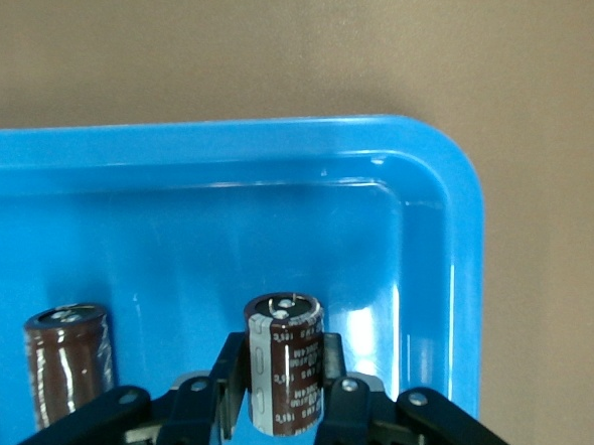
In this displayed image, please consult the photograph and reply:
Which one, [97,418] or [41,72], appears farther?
[41,72]

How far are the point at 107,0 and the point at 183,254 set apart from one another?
4.39 inches

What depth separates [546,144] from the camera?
0.166 meters

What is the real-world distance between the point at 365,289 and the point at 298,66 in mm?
101

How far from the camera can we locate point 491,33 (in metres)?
0.160

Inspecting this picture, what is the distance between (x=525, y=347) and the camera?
178 millimetres

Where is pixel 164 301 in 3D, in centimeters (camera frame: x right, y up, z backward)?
(-6.0, -3.6, -17.8)

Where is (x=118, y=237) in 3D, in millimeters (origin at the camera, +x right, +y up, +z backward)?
(-79, -6, -175)

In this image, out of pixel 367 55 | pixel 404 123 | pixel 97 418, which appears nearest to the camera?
pixel 97 418

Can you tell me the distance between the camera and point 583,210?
0.554ft

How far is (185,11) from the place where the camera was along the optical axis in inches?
6.44

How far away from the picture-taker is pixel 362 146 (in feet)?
0.450

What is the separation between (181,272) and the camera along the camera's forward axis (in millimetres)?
176

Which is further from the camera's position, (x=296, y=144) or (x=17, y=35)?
(x=17, y=35)

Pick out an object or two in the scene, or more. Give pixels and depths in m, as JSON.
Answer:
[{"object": "brown capacitor", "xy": [283, 362], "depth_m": 0.136}]

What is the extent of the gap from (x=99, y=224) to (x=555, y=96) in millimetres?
206

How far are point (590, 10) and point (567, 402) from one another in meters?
0.176

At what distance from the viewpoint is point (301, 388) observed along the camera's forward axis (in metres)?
0.140
